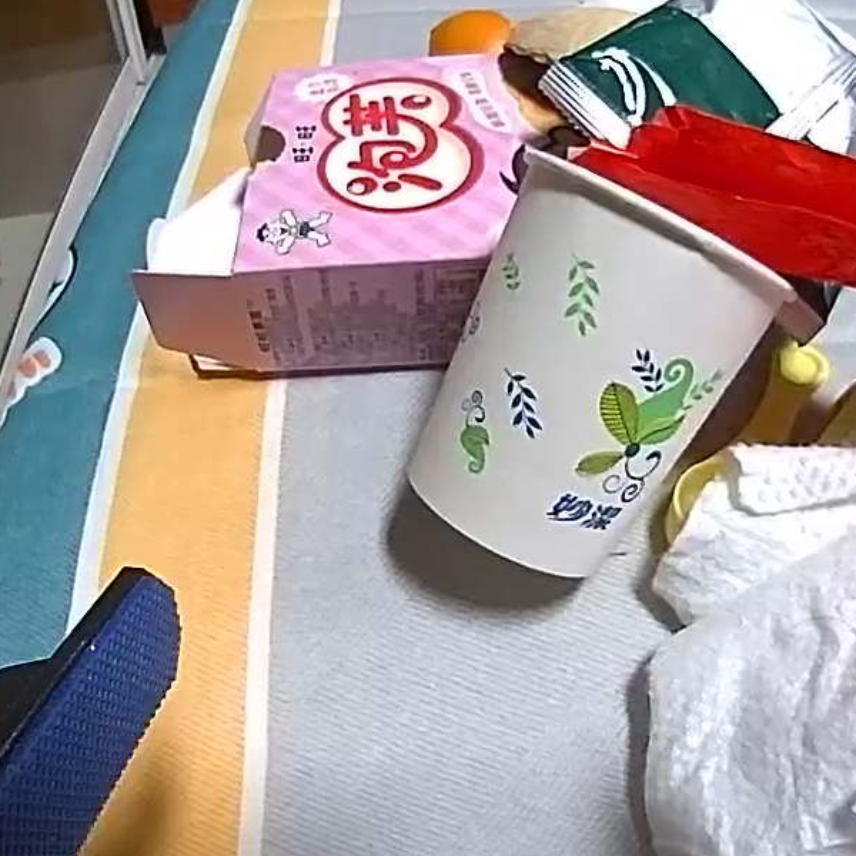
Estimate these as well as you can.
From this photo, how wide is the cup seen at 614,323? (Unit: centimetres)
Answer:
5.3
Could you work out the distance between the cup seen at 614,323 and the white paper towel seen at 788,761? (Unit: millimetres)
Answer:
92
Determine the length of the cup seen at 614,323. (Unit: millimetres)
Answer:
77
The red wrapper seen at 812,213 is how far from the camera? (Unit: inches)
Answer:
6.6
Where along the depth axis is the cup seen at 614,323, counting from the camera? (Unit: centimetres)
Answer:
16.8
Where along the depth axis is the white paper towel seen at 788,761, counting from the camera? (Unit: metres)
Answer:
0.149
